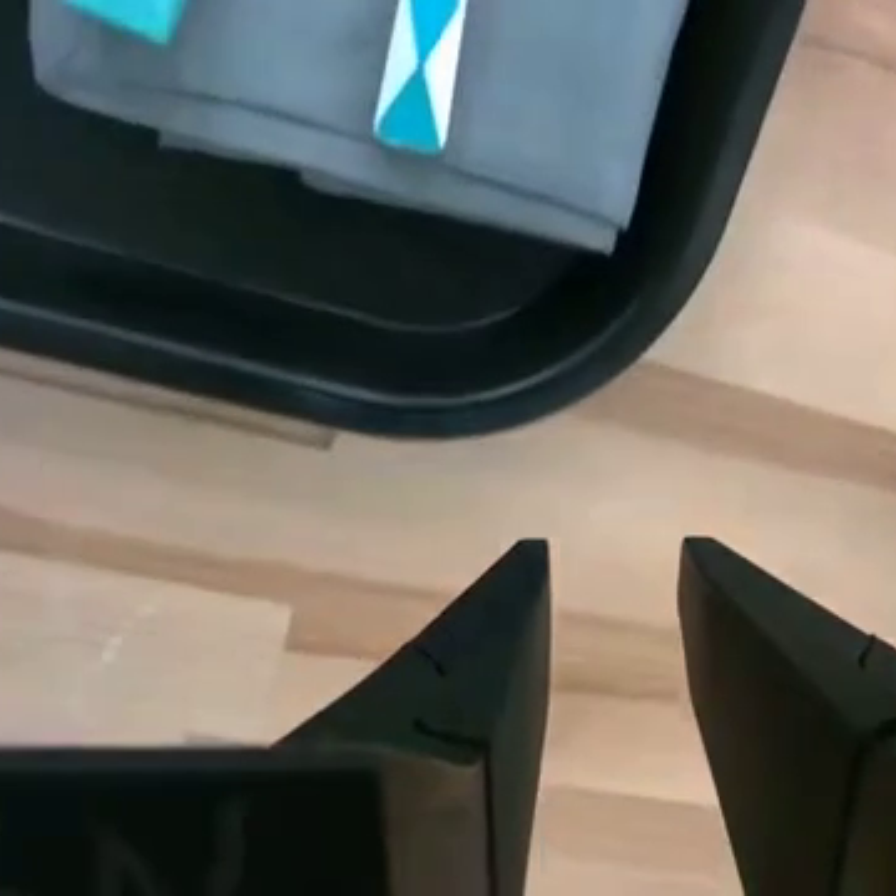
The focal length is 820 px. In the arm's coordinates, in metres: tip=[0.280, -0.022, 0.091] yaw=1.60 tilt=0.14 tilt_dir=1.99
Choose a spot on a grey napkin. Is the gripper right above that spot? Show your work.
Grey napkin: at (536, 125)
Going straight down, the gripper lands at: (548, 408)
Gap right in the image ~ -0.003 m
Gap up in the image ~ 0.063 m
Image right, in the arm's axes = (cos(yaw), sin(yaw)) = (cos(1.60), sin(1.60)) = (-0.029, 1.000)
Image up, in the arm's axes = (-sin(yaw), cos(yaw)) = (-1.000, -0.029)
Move = gap right * image right + gap up * image up = -0.003 * (-0.029, 1.000) + 0.063 * (-1.000, -0.029) = (-0.063, -0.005) m
Goal = tip + move = (0.280, -0.022) + (-0.063, -0.005) = (0.217, -0.027) m
Length of the move = sqrt((-0.063)**2 + (-0.005)**2) = 0.063 m
Lined up (within 0.02 m)? 0.063 >= 0.02, so no
